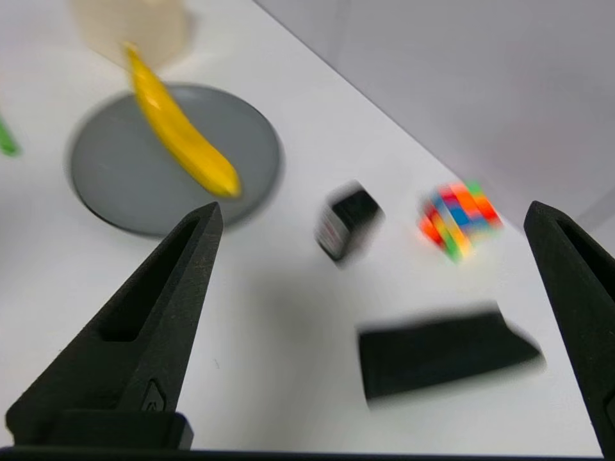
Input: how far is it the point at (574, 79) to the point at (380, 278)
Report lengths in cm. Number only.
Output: 26.7
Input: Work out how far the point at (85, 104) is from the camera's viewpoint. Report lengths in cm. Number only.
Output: 52.8
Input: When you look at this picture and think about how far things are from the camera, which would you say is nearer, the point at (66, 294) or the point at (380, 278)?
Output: point at (66, 294)
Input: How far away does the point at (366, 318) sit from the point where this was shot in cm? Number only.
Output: 43.0
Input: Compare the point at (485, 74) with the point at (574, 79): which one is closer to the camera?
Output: point at (574, 79)
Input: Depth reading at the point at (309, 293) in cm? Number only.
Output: 43.6
